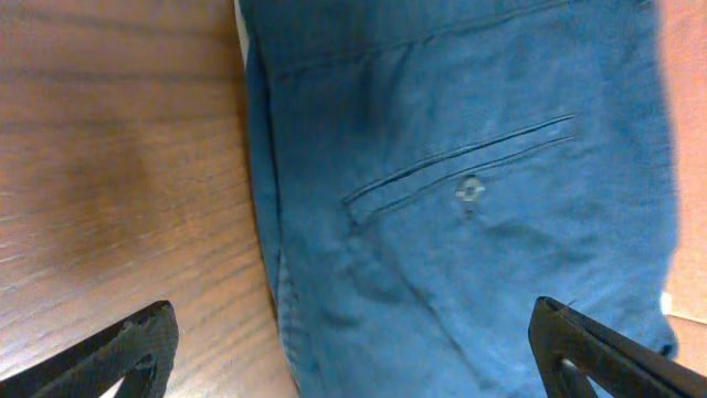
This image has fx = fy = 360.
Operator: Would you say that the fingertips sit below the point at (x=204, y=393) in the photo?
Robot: no
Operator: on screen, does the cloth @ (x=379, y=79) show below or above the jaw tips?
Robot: above
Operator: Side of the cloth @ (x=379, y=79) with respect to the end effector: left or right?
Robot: right
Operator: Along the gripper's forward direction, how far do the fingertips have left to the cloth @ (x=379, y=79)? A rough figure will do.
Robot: 11 centimeters
